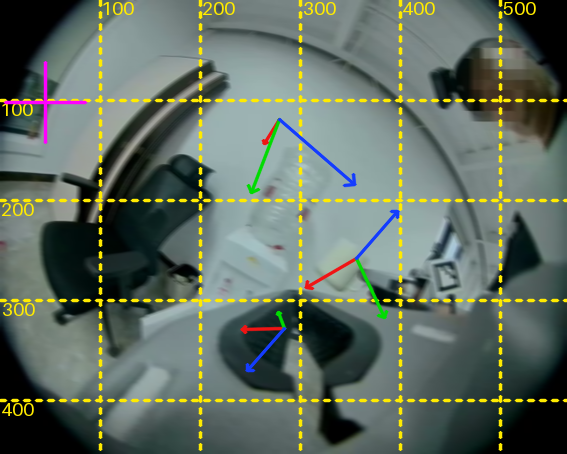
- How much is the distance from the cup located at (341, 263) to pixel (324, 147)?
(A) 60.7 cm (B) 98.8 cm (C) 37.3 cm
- (B)
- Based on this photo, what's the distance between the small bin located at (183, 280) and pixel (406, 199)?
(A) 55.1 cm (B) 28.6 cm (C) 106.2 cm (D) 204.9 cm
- (D)
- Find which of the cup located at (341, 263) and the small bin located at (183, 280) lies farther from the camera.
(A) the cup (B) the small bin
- (B)
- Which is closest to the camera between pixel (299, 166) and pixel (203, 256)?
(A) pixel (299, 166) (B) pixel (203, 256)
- (A)
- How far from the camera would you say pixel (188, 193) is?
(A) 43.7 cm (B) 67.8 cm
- (B)
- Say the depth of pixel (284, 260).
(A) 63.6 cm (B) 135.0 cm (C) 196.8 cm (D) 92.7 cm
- (A)
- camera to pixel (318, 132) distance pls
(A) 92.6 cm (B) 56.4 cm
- (A)
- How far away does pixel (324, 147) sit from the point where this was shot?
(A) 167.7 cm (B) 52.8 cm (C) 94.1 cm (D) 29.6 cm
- (C)
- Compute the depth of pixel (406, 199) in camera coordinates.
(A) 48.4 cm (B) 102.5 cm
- (B)
